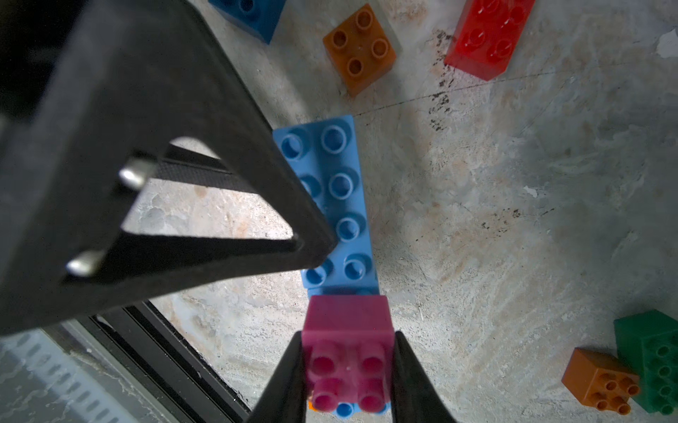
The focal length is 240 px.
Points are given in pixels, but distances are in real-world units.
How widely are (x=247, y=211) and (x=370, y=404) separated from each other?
13.9 cm

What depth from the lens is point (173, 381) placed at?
207mm

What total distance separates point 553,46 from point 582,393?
0.24 m

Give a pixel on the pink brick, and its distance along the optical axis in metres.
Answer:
(346, 318), 0.083 metres

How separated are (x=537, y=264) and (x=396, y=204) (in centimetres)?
11.7

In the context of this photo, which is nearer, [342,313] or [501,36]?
[342,313]

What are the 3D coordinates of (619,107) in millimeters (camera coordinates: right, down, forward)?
(183, -63, 157)

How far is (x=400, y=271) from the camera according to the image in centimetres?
18.4

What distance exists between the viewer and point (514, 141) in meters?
0.16

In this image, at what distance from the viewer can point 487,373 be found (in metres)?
0.20

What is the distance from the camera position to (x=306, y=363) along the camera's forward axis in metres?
0.08

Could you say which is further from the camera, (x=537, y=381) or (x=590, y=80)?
(x=537, y=381)

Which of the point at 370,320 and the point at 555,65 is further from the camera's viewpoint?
the point at 555,65

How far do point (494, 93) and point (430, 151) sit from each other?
0.05m

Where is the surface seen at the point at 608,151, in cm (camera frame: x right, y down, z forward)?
(18.2, -3.7, 16.3)

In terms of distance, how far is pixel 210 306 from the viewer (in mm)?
193

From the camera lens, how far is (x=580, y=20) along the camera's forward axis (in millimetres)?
148

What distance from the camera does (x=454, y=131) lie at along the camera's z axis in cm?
16.3
